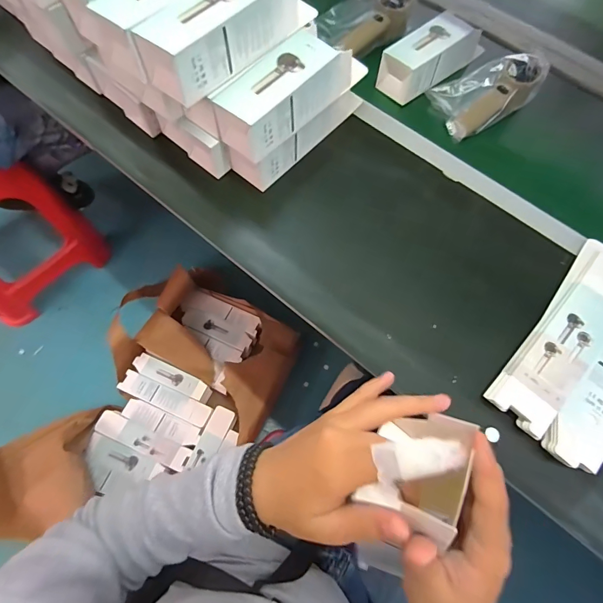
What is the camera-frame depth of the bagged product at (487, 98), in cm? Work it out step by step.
Edge pixels: (438, 113), (548, 63)
Actual size parallel to the image plane ~ 18.8 cm
Size in the image = sqrt((548 - 438)**2 + (113 - 63)**2) = 121 px
Focal length ~ 370 px
Distance = focal length * actual size / size in the image = 370 * 18.8 / 121 = 57.5 cm
